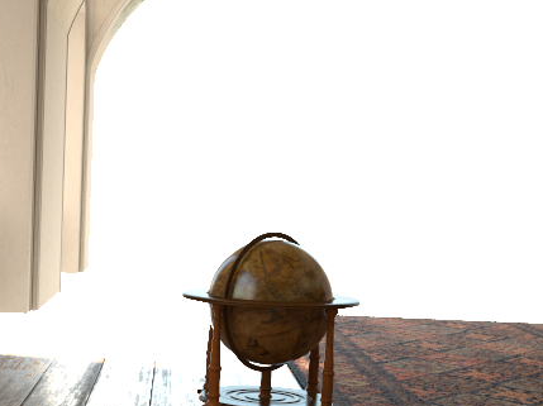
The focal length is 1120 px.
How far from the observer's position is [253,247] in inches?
314

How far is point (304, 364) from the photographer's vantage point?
37.1 ft

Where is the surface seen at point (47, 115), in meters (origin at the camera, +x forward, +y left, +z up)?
(15.92, 3.18, 1.25)

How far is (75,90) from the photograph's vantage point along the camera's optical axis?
2272cm

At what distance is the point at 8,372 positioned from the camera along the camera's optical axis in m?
9.98

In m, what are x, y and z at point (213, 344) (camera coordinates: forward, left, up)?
(7.71, 0.40, -0.98)

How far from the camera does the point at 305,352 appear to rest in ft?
26.2

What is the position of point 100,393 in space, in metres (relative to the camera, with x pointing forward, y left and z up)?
(9.17, 1.42, -1.59)

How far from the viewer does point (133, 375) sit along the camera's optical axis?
1025 centimetres

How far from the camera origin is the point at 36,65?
597 inches

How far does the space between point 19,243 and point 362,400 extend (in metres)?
6.94

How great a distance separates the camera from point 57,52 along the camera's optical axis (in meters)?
17.0

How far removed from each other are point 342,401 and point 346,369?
1812mm

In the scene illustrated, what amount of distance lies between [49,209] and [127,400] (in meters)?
8.08

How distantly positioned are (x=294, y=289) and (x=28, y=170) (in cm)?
798

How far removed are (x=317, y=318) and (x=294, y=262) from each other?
418 millimetres

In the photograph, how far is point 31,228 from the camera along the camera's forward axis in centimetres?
1512
